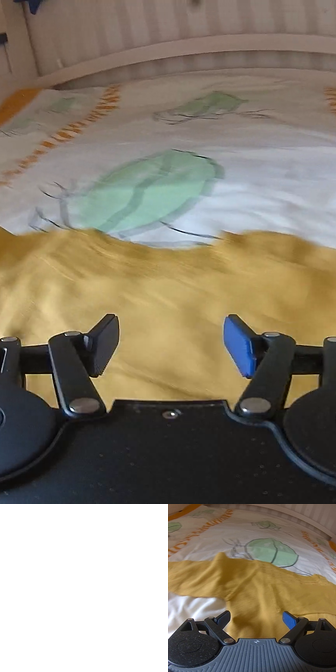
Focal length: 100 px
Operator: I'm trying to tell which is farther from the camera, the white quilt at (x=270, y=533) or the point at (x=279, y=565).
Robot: white quilt at (x=270, y=533)
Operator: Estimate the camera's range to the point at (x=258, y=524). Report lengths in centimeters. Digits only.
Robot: 68.0
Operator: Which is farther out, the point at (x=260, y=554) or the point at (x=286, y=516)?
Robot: point at (x=286, y=516)
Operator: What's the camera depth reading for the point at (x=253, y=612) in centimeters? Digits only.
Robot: 18.0
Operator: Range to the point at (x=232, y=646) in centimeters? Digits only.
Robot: 5.4
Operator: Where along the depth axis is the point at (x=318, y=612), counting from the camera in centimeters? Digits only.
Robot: 19.7
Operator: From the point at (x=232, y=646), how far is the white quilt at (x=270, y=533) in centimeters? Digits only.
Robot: 64.7
